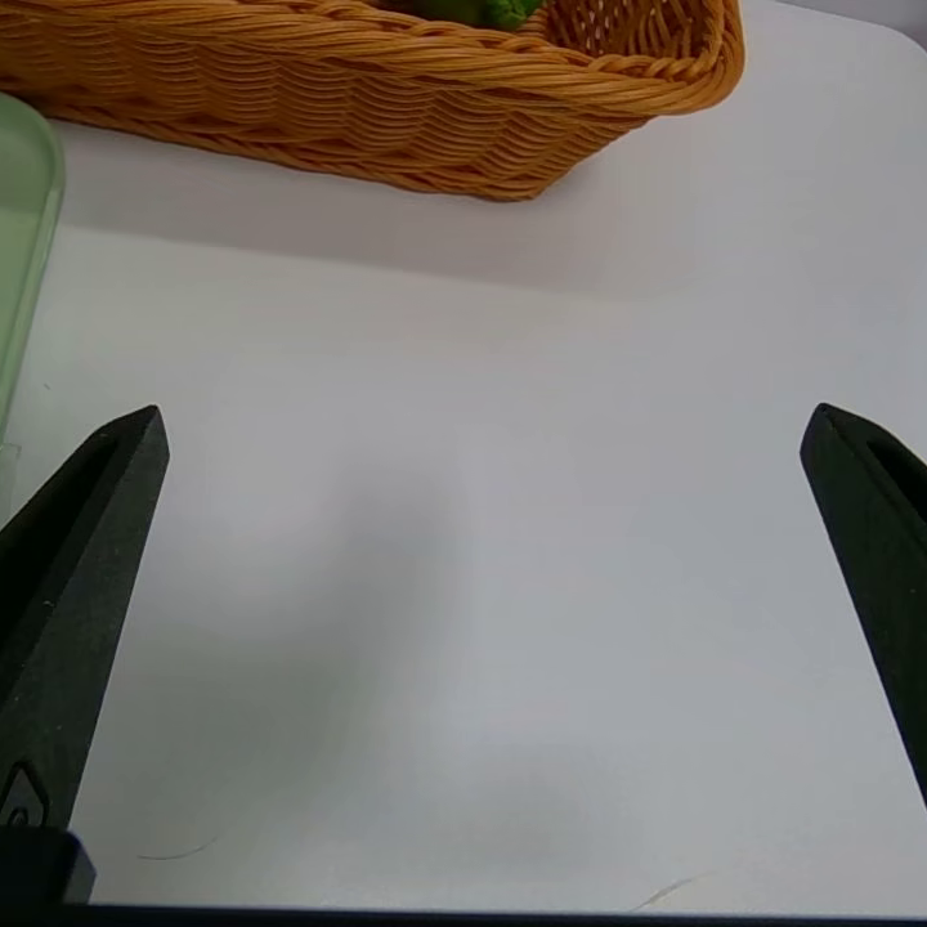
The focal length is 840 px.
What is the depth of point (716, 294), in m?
0.341
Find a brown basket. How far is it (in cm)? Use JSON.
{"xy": [348, 88], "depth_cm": 26.7}
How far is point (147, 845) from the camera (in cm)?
21.3
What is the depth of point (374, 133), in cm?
29.4
